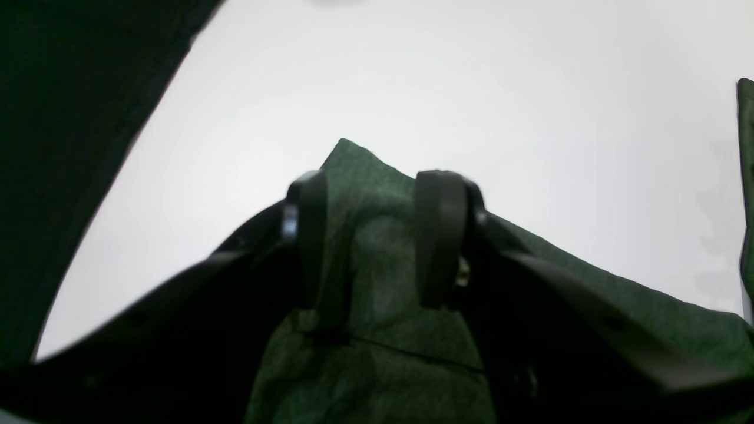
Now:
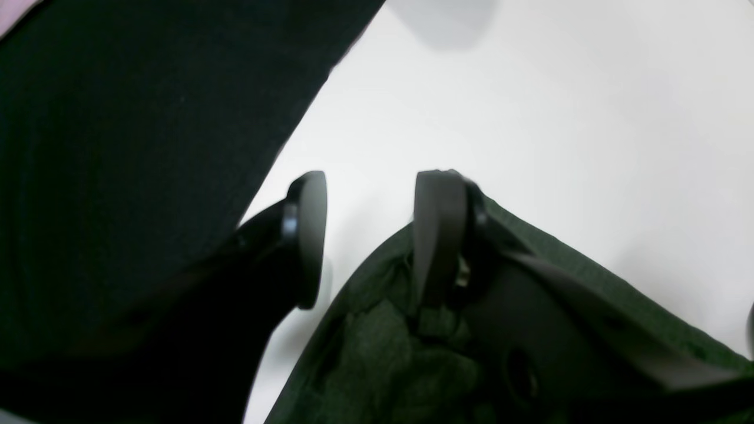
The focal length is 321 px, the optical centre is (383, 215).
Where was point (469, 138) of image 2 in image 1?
[362, 101]
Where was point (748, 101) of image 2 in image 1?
[665, 32]
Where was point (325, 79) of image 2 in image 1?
[187, 50]
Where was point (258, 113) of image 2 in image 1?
[103, 98]
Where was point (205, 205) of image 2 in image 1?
[42, 215]
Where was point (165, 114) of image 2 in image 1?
out of view
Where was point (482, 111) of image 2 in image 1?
[377, 69]
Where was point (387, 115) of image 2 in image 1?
[264, 84]
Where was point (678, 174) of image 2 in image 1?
[594, 116]
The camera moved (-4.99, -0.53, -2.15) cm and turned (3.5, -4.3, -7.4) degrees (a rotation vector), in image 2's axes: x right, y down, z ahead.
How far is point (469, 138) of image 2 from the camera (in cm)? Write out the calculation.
Same point in image 1: (362, 101)
Lens distortion: small
Without the rotation = (362, 101) rotated by (-3.5, 4.3, 7.4) degrees = (400, 122)
Disparity in x = 400 - 469 = -69 px
Pixels from centre = 400 - 383 = 17 px
Depth = (focal length * move right - pixels from centre * move ahead) / disparity = (321 * (-4.99) - 17 * (-2.15)) / (-69) = (-1601.79 - (-36.55)) / (-69) = -1565.24 / (-69) = 22.7 cm
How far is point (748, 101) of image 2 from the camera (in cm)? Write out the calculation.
Same point in image 1: (665, 32)
Lens distortion: too large to triangulate
Depth ≈ 28.3 cm
